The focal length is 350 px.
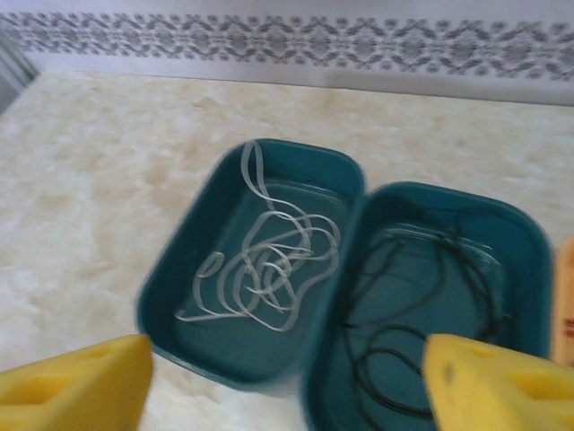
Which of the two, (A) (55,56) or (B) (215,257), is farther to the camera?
(A) (55,56)

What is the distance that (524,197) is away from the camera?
0.388 metres

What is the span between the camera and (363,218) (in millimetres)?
339

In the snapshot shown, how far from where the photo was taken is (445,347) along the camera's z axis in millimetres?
85

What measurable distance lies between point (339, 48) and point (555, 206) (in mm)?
321

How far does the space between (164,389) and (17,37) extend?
2.143 feet

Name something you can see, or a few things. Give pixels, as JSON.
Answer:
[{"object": "white cable", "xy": [269, 265]}, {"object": "black cable", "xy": [422, 296]}]

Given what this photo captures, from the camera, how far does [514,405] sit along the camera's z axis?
61 millimetres

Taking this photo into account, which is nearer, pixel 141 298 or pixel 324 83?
pixel 141 298

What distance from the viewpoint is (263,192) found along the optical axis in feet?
1.419

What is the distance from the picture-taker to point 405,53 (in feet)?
1.477

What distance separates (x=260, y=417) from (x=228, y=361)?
0.190ft

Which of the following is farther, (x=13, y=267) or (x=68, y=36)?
(x=68, y=36)

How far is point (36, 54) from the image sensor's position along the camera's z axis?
631 millimetres

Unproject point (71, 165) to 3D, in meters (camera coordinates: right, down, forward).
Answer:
(-0.317, -0.079, 0.514)

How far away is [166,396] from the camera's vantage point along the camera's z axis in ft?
1.086

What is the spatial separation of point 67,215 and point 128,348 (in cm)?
46.1

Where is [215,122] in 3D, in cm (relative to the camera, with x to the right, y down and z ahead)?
(-10.5, -14.2, 51.9)
